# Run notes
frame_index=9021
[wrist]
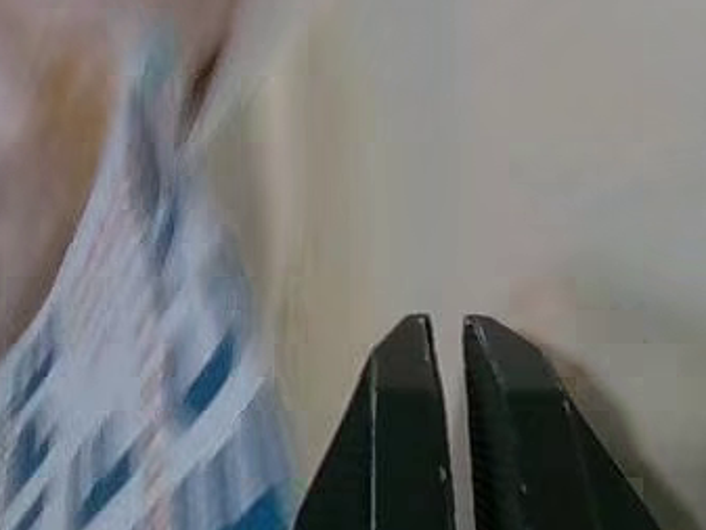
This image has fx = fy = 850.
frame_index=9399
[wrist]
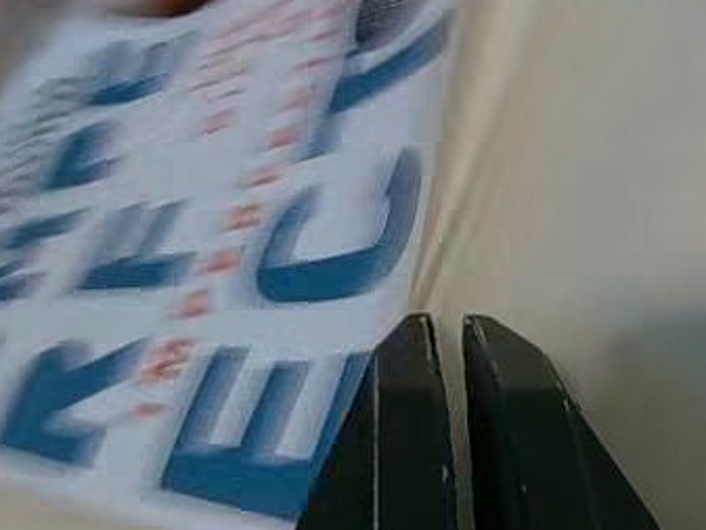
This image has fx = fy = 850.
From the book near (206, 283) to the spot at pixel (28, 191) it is 10.4 cm.
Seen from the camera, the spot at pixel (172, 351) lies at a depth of 15.2 cm.
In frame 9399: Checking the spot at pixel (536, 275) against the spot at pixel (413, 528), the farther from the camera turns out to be the spot at pixel (536, 275).
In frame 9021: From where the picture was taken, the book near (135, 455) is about 17.8 cm away.
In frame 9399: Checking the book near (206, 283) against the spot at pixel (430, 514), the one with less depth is the spot at pixel (430, 514).
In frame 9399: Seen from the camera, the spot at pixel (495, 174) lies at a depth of 13.3 cm.
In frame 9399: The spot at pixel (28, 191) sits 23.6 cm from the camera.
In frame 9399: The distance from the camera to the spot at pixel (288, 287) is 14.1 cm.
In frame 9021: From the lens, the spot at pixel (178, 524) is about 15.4 cm away.
